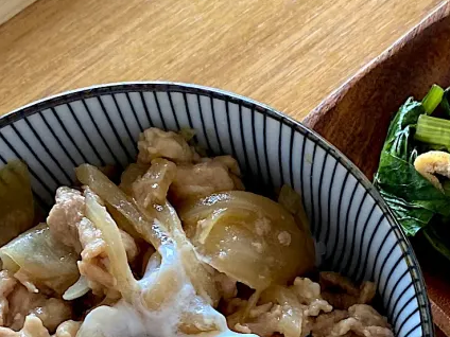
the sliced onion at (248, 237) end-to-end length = 1.5 inches
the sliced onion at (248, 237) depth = 15.8 inches
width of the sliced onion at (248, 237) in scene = 0.9 inches
